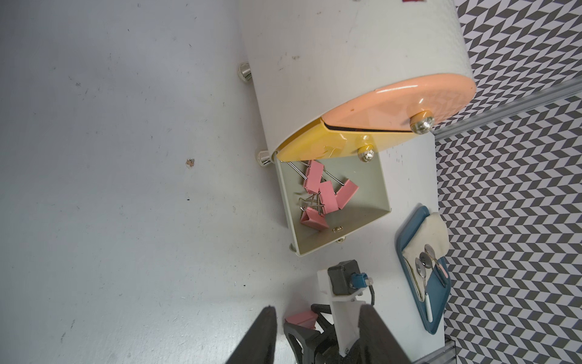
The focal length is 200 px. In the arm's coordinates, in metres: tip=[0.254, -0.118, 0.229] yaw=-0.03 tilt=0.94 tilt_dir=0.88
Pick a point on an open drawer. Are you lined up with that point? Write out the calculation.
Open drawer: at (362, 189)
Where the gripper would land if it went straight down: (307, 310)
Gap right in the picture: about 0.251 m
Gap up in the picture: about 0.123 m
Picture right, in the arm's axes = (cos(yaw), sin(yaw)) = (cos(-0.03), sin(-0.03)) = (1.000, -0.030)
Picture up, in the arm's axes = (-sin(yaw), cos(yaw)) = (0.030, 1.000)
Move = gap right * picture right + gap up * picture up = 0.251 * (1.000, -0.030) + 0.123 * (0.030, 1.000) = (0.255, 0.115) m
Goal = tip + move = (0.254, -0.118) + (0.255, 0.115) = (0.509, -0.003) m
Length of the move = sqrt(0.255^2 + 0.115^2) = 0.280 m
Lined up (within 0.02 m)? 0.280 >= 0.02, so no
